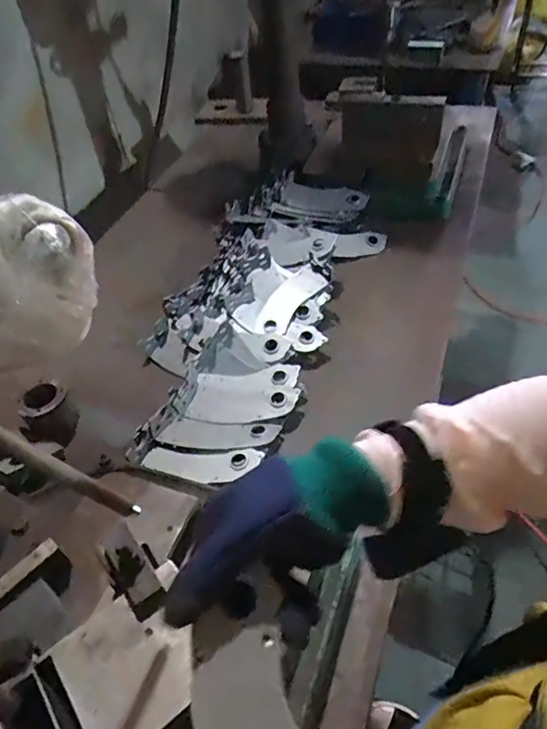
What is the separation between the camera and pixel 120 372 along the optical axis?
895mm

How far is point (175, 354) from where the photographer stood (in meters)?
0.890

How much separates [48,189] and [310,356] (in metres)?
1.182

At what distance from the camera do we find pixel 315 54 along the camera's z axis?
1878mm

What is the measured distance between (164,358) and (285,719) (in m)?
0.655

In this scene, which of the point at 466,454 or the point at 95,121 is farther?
the point at 95,121

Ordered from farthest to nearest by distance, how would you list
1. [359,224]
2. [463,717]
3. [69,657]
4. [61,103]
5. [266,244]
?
[61,103]
[359,224]
[266,244]
[69,657]
[463,717]

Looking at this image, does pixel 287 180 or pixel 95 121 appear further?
pixel 95 121

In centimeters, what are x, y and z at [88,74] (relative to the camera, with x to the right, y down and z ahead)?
(-54.4, -85.3, 155.5)

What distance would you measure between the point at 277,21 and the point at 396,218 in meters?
0.493

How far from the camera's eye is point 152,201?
116.0cm

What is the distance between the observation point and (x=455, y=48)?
1605 mm

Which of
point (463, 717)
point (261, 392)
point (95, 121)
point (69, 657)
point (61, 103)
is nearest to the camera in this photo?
point (463, 717)

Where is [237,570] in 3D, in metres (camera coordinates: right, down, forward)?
(-0.023, 0.127, 0.328)

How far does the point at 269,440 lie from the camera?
0.765 m

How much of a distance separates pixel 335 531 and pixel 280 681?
0.093 m

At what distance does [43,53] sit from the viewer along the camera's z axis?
1.393 meters

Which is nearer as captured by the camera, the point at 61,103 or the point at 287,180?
the point at 287,180

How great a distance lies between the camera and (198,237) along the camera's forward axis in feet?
3.757

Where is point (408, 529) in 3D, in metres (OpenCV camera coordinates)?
(0.100, 0.122, 0.392)

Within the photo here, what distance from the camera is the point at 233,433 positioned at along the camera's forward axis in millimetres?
780

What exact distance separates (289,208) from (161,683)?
89.2 cm

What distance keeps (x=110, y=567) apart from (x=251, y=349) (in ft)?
1.401
